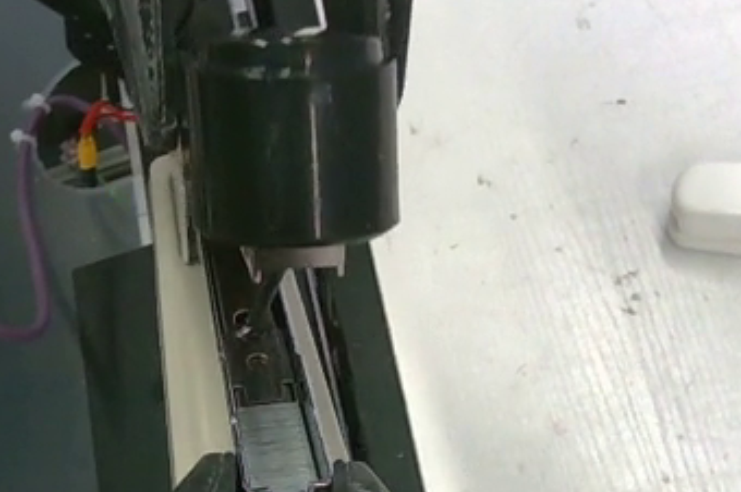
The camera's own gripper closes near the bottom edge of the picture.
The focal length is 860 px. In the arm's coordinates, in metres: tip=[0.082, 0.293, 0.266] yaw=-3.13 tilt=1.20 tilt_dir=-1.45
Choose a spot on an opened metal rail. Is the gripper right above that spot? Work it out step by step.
Opened metal rail: pixel (269, 318)
Where the gripper would land: (283, 477)
Offset right in the picture ~ 0.000 m
Offset up in the picture ~ 0.026 m
Picture right, in the arm's axes = (cos(yaw), sin(yaw)) = (cos(-3.13), sin(-3.13)) = (-1.000, -0.012)
Picture up, in the arm's axes = (-sin(yaw), cos(yaw)) = (0.012, -1.000)
Move = offset right * picture right + offset up * picture up = 0.000 * (-1.000, -0.012) + 0.026 * (0.012, -1.000) = (0.000, -0.026) m
Goal = tip + move = (0.082, 0.293) + (0.000, -0.026) = (0.082, 0.267) m
Distance to move = sqrt(0.000**2 + (-0.026)**2) = 0.026 m
Lined up (within 0.02 m)? 0.026 >= 0.02, so no
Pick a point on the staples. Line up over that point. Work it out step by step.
Staples: pixel (280, 443)
Where the gripper would land: (283, 477)
Offset right in the picture ~ 0.002 m
Offset up in the picture ~ 0.005 m
Picture right, in the arm's axes = (cos(yaw), sin(yaw)) = (cos(-3.13), sin(-3.13)) = (-1.000, -0.012)
Picture up, in the arm's axes = (-sin(yaw), cos(yaw)) = (0.012, -1.000)
Move = offset right * picture right + offset up * picture up = 0.002 * (-1.000, -0.012) + 0.005 * (0.012, -1.000) = (-0.002, -0.005) m
Goal = tip + move = (0.082, 0.293) + (-0.002, -0.005) = (0.080, 0.288) m
Distance to move = sqrt((-0.002)**2 + (-0.005)**2) = 0.005 m
Already lined up (within 0.02 m)? 0.005 < 0.02, so yes
